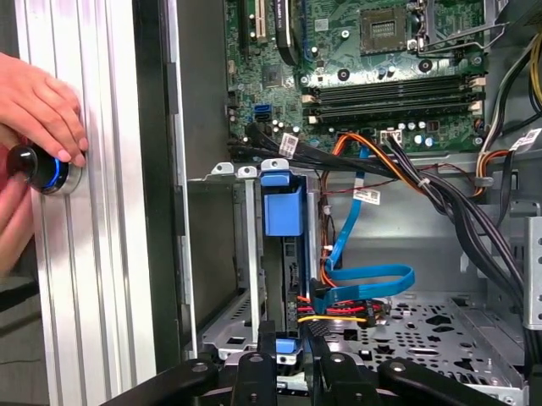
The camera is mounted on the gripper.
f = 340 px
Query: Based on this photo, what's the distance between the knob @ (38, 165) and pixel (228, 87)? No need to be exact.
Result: approximately 238 mm
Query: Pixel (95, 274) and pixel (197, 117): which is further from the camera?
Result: pixel (95, 274)
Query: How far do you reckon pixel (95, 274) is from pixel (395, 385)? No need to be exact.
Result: approximately 423 mm
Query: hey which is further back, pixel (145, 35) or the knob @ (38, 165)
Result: the knob @ (38, 165)
